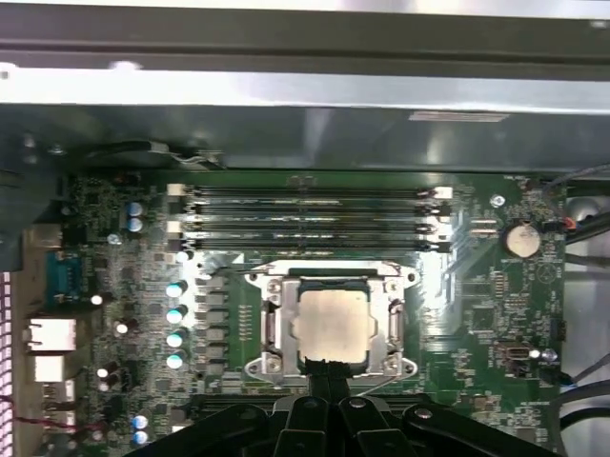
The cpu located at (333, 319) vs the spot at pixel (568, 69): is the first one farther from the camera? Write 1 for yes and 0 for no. 1
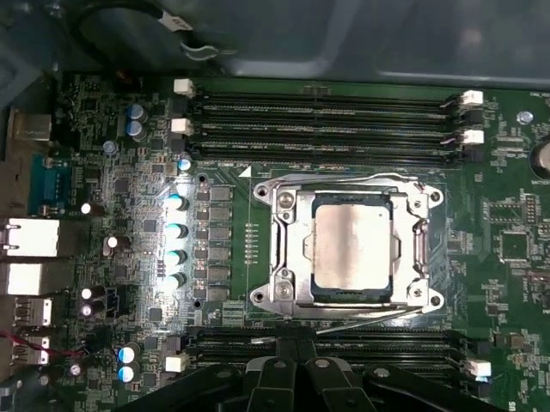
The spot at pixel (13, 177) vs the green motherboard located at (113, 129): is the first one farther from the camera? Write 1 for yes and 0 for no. 0
